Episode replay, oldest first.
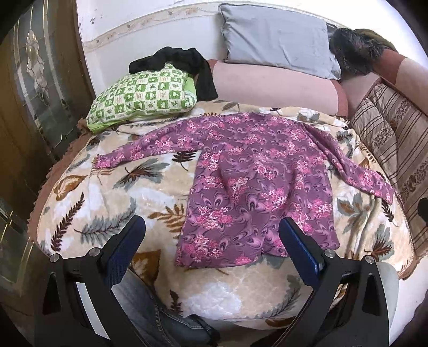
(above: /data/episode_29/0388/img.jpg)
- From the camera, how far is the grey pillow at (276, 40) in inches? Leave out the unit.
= 22.2
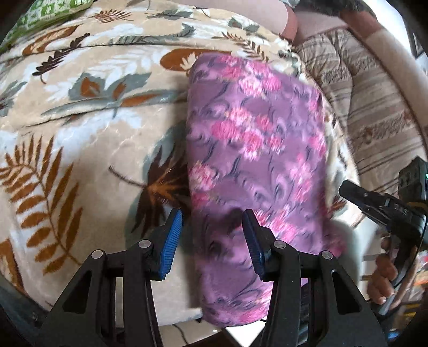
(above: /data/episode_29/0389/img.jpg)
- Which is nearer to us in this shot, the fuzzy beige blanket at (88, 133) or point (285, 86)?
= fuzzy beige blanket at (88, 133)
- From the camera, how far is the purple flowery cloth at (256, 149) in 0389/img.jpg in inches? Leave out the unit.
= 5.7
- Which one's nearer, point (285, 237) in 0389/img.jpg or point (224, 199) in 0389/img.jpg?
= point (224, 199) in 0389/img.jpg
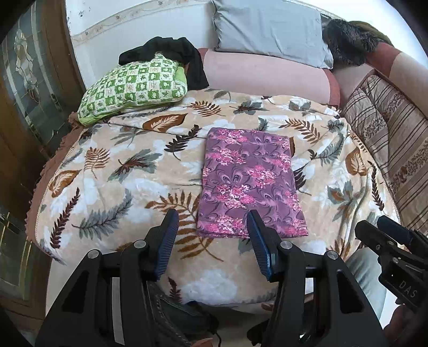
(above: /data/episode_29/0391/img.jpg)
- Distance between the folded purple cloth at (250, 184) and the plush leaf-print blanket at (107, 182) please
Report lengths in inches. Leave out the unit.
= 14.9
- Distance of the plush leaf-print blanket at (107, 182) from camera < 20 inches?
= Yes
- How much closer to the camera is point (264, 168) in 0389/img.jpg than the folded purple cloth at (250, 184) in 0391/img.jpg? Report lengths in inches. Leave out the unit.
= 7.8
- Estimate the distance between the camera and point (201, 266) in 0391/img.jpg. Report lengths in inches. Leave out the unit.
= 11.0
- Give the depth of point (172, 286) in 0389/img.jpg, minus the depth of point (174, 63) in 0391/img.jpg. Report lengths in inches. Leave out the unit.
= -18.0
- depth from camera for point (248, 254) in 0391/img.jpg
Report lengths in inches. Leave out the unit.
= 11.4
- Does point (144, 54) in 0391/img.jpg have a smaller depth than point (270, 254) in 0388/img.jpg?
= No
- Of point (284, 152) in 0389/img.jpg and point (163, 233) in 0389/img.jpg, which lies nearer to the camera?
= point (163, 233) in 0389/img.jpg
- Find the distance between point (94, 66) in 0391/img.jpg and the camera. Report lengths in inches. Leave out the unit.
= 30.2
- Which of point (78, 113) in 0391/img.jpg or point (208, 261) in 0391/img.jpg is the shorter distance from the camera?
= point (208, 261) in 0391/img.jpg
